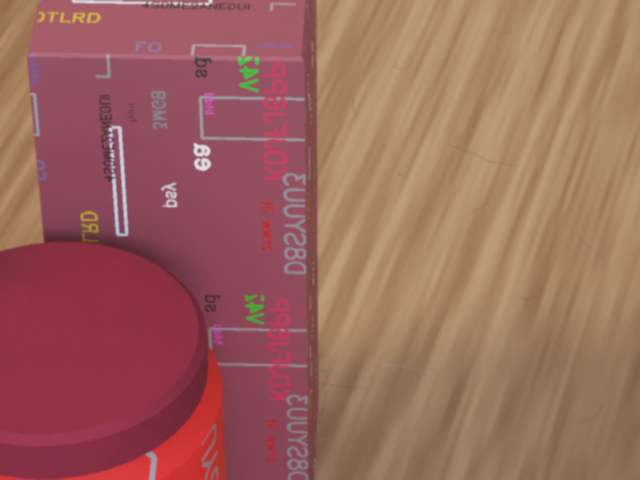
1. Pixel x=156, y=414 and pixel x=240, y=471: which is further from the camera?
Pixel x=240, y=471.
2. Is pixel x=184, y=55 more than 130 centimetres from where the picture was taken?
No.
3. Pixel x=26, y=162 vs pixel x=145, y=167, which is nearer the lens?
Pixel x=145, y=167.
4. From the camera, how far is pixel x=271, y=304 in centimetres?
68.7 centimetres.
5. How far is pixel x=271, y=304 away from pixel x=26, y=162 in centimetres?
24.8 centimetres.
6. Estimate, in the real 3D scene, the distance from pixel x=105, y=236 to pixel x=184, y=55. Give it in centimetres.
6.3 centimetres.
